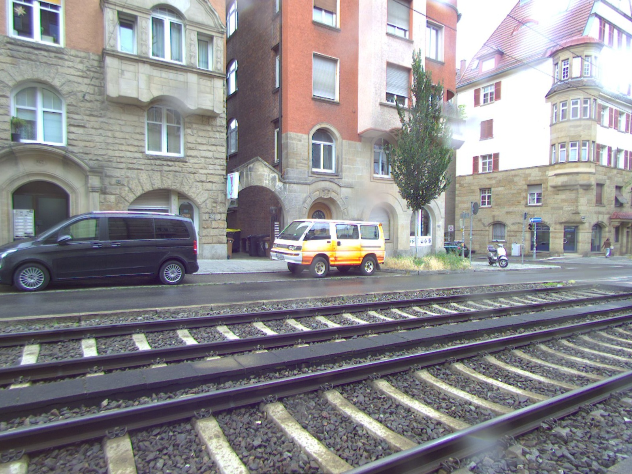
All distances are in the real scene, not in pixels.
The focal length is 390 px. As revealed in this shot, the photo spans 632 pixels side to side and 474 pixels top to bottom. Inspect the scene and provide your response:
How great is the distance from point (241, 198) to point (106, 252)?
1279 cm

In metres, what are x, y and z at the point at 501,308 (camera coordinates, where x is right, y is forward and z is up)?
(3.89, 8.38, -1.45)

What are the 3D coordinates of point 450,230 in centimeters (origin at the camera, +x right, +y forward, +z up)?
(1577, 4685, 75)

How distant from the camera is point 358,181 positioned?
20.2 metres

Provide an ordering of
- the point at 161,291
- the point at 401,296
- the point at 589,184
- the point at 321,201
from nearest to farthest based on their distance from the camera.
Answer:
1. the point at 401,296
2. the point at 161,291
3. the point at 321,201
4. the point at 589,184

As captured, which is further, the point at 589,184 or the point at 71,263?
the point at 589,184

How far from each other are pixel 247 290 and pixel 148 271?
2.81 meters

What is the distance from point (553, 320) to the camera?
25.1 ft

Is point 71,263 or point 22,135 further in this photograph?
point 22,135

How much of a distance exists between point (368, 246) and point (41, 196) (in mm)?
11660

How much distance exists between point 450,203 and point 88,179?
4126 cm

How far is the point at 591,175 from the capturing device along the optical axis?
34.2 meters

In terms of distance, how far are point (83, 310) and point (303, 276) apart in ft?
21.1

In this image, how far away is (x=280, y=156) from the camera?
1817 centimetres

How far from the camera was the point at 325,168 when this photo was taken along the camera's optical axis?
19.4m

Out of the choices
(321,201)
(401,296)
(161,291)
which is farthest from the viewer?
(321,201)

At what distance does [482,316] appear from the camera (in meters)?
7.82

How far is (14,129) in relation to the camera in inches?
483

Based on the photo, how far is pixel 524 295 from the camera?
11083 millimetres

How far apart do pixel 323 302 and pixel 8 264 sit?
23.5 ft

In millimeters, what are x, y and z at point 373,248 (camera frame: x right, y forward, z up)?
(2137, 14682, -407)

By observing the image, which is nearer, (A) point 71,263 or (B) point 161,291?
(A) point 71,263

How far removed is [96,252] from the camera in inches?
371
